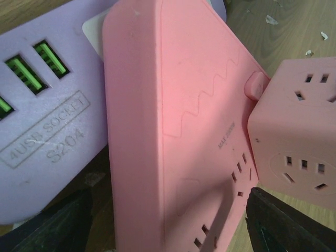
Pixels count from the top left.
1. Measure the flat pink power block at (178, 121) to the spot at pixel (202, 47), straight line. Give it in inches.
About 1.1 inches apart.
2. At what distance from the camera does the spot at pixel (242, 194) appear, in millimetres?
110 millimetres from the camera.
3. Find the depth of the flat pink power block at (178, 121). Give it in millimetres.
Roughly 68 millimetres.
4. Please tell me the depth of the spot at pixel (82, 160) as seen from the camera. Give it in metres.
The depth is 0.076 metres.
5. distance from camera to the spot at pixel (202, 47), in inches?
2.9 inches or so.
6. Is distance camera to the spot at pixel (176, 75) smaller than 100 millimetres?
Yes
